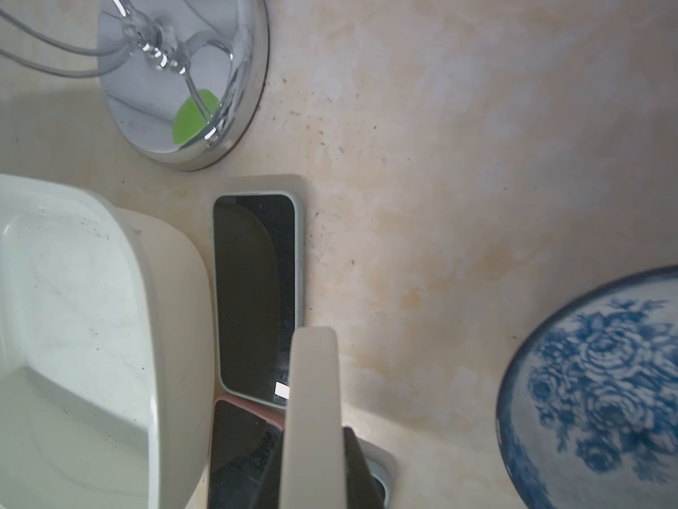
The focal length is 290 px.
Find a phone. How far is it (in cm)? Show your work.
Pixel: (257, 219)
Endpoints: (258, 192), (258, 401)
Span in the image = 401 - 192 = 209 px
True span ≈ 15.1 cm
Distance from the camera = focal length · true span / span in the image = 290 · 15.1 / 209 = 21.0 cm
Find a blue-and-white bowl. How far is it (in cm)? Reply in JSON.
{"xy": [613, 401], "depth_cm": 14.1}
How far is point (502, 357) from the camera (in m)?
0.165
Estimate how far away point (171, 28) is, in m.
0.194
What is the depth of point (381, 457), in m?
0.203
